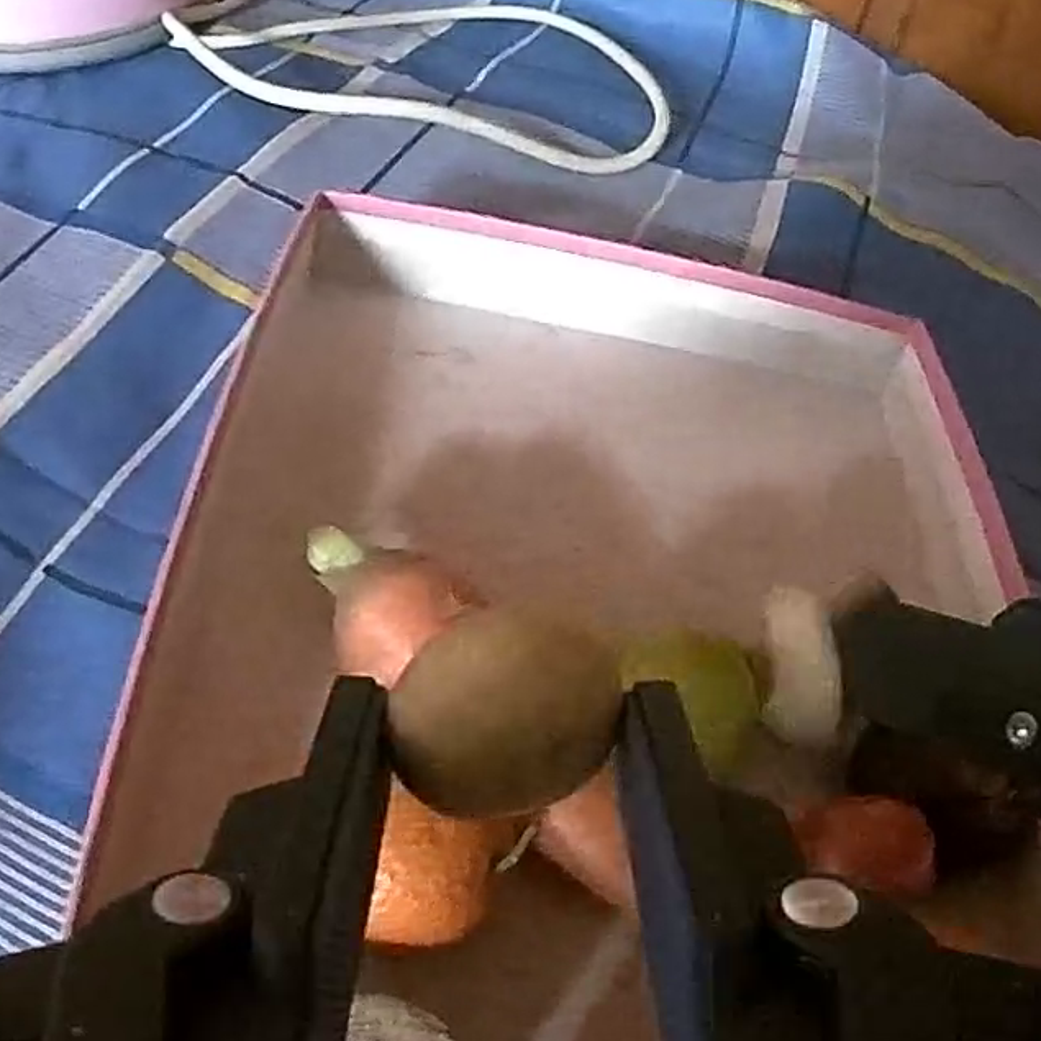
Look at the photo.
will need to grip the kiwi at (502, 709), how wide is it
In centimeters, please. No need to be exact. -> 3 cm wide.
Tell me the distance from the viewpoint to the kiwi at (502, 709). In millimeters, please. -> About 108 mm from the camera.
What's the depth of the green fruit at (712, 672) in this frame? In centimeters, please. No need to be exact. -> That's 18 cm.
